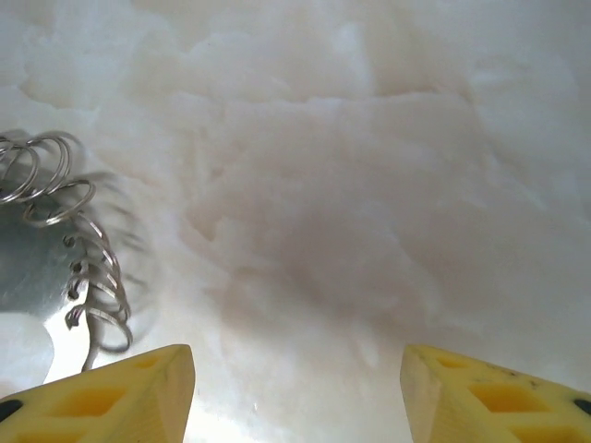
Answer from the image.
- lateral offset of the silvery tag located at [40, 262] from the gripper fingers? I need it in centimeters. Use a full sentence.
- For the fingers to line up with the silvery tag located at [40, 262], the hand should shift 9.2 cm to the left.
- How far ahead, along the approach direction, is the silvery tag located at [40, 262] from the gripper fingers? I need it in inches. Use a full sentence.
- Looking down the gripper's axis, the fingertips are behind the silvery tag located at [40, 262] by 1.6 in.
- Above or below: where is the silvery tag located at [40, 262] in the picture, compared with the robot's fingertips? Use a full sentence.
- In the picture, the silvery tag located at [40, 262] is above the robot's fingertips.
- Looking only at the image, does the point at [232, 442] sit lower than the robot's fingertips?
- Yes.
